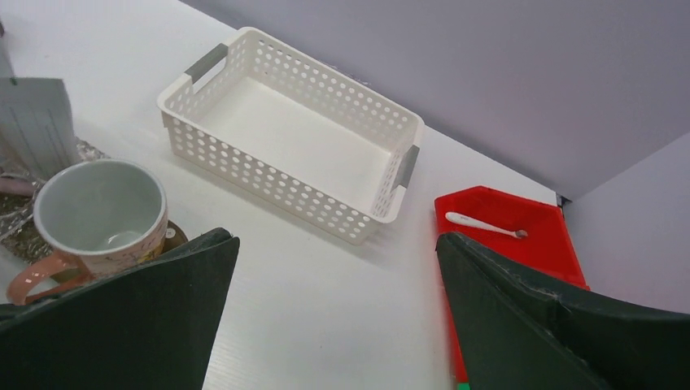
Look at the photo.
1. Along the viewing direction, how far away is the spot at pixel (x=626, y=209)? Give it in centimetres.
About 56.9 centimetres from the camera.
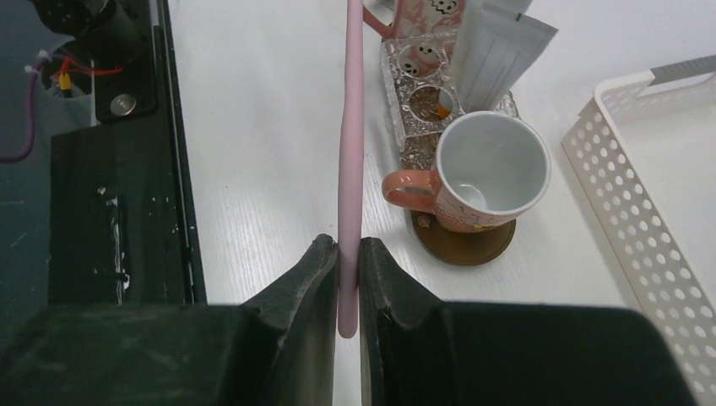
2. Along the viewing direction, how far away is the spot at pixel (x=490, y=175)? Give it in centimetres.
About 31.7 centimetres from the camera.
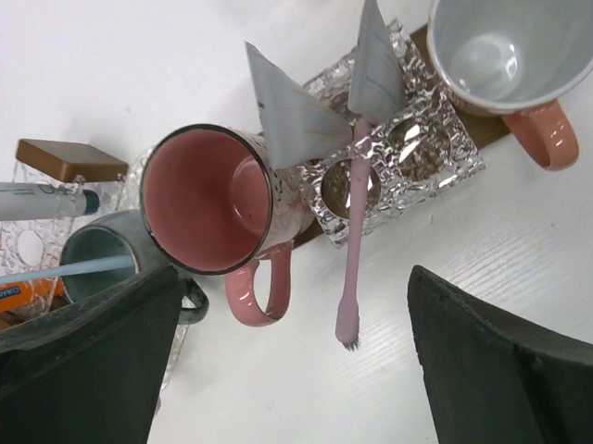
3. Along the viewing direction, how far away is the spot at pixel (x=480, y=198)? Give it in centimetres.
About 32.0 centimetres from the camera.
